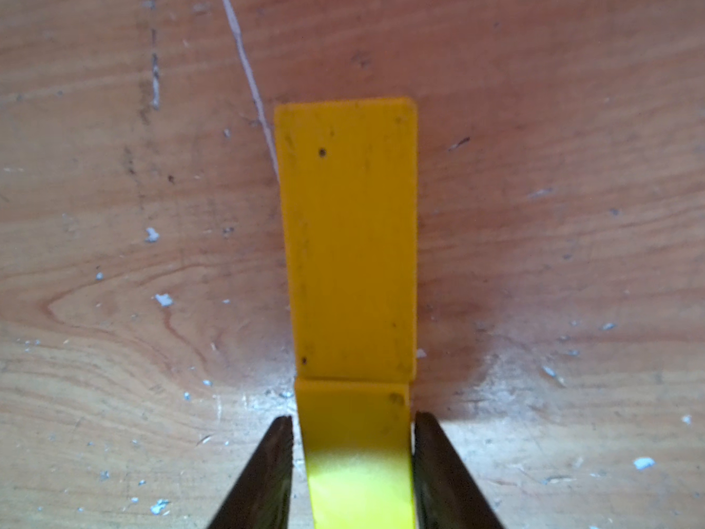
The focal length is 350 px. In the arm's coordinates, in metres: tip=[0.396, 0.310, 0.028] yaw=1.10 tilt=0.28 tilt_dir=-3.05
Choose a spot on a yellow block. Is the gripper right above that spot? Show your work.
Yellow block: at (346, 423)
Spot straight below the gripper: (358, 435)
Gap right in the image ~ -0.001 m
Gap up in the image ~ 0.012 m
Image right, in the arm's axes = (cos(yaw), sin(yaw)) = (cos(1.10), sin(1.10)) = (0.454, 0.891)
Image up, in the arm's axes = (-sin(yaw), cos(yaw)) = (-0.891, 0.454)
Move = gap right * image right + gap up * image up = -0.001 * (0.454, 0.891) + 0.012 * (-0.891, 0.454) = (-0.011, 0.005) m
Goal = tip + move = (0.396, 0.310) + (-0.011, 0.005) = (0.385, 0.315) m
Distance to move = sqrt((-0.011)**2 + 0.005**2) = 0.012 m
Lined up (within 0.02 m)? 0.012 < 0.02, so yes
